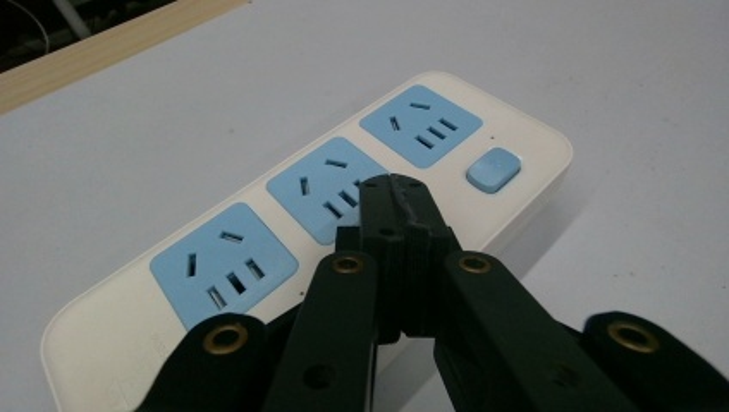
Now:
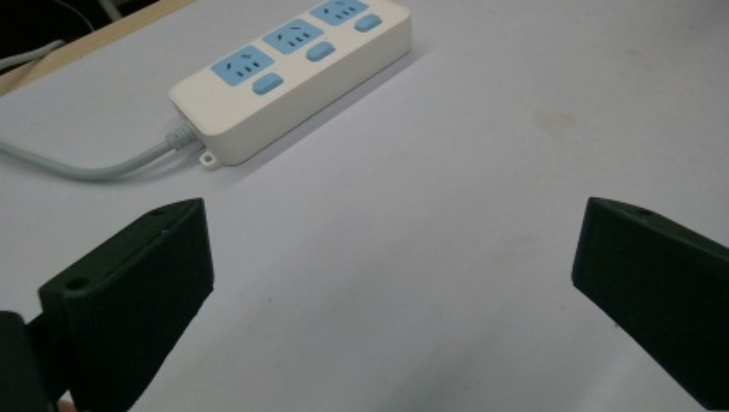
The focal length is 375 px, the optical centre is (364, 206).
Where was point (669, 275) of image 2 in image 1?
on the gripper
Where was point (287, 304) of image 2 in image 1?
out of view
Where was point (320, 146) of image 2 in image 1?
out of view
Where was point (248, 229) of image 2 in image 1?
out of view
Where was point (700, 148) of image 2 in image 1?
out of view
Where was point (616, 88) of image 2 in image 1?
out of view
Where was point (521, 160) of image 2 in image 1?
out of view
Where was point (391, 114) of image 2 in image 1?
hidden
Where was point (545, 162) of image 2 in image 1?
out of view
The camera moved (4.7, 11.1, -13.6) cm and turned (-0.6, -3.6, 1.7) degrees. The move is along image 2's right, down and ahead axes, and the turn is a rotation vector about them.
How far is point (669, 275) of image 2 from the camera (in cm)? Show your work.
Same point in image 1: it moves with the camera, so can't triangulate
Estimated depth ≈ 7.0 cm
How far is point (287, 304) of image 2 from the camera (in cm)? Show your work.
Same point in image 1: out of view, so can't triangulate
Estimated depth ≈ 17.7 cm
